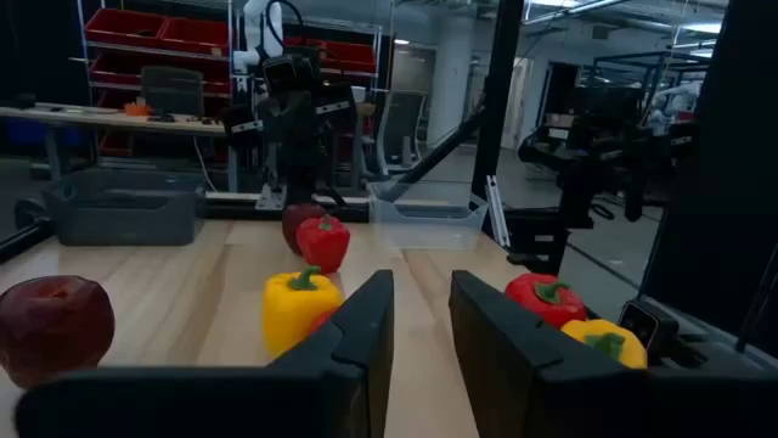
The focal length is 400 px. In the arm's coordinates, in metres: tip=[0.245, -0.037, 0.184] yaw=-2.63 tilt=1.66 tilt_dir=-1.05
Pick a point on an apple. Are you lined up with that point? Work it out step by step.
Apple: at (55, 308)
Going straight down, the gripper lands: below the picture
Error right in the picture ~ -0.245 m
Error up in the picture ~ 0.154 m
Picture right, in the arm's axes = (cos(yaw), sin(yaw)) = (cos(-2.63), sin(-2.63)) = (-0.872, -0.490)
Picture up, in the arm's axes = (-sin(yaw), cos(yaw)) = (0.490, -0.872)
Move = error right * picture right + error up * picture up = -0.245 * (-0.872, -0.490) + 0.154 * (0.490, -0.872) = (0.289, -0.014) m
Target = tip + move = (0.245, -0.037) + (0.289, -0.014) = (0.534, -0.051) m
Distance to move = sqrt(0.289**2 + (-0.014)**2) = 0.289 m
Lined up (within 0.02 m)? 0.289 >= 0.02, so no
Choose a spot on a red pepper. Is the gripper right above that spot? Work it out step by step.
Red pepper: at (322, 232)
Going straight down, the gripper lands: below the picture
Error right in the picture ~ -0.093 m
Error up in the picture ~ 0.394 m
Picture right, in the arm's axes = (cos(yaw), sin(yaw)) = (cos(-2.63), sin(-2.63)) = (-0.872, -0.490)
Picture up, in the arm's axes = (-sin(yaw), cos(yaw)) = (0.490, -0.872)
Move = error right * picture right + error up * picture up = -0.093 * (-0.872, -0.490) + 0.394 * (0.490, -0.872) = (0.274, -0.298) m
Target = tip + move = (0.245, -0.037) + (0.274, -0.298) = (0.519, -0.335) m
Distance to move = sqrt(0.274**2 + (-0.298)**2) = 0.405 m
Lined up (within 0.02 m)? 0.405 >= 0.02, so no
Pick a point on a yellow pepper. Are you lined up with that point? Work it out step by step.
Yellow pepper: at (304, 296)
Going straight down, the gripper lands: below the picture
Error right in the picture ~ -0.076 m
Error up in the picture ~ 0.211 m
Picture right, in the arm's axes = (cos(yaw), sin(yaw)) = (cos(-2.63), sin(-2.63)) = (-0.872, -0.490)
Picture up, in the arm's axes = (-sin(yaw), cos(yaw)) = (0.490, -0.872)
Move = error right * picture right + error up * picture up = -0.076 * (-0.872, -0.490) + 0.211 * (0.490, -0.872) = (0.170, -0.147) m
Target = tip + move = (0.245, -0.037) + (0.170, -0.147) = (0.415, -0.184) m
Distance to move = sqrt(0.170**2 + (-0.147)**2) = 0.225 m
Lined up (within 0.02 m)? 0.225 >= 0.02, so no
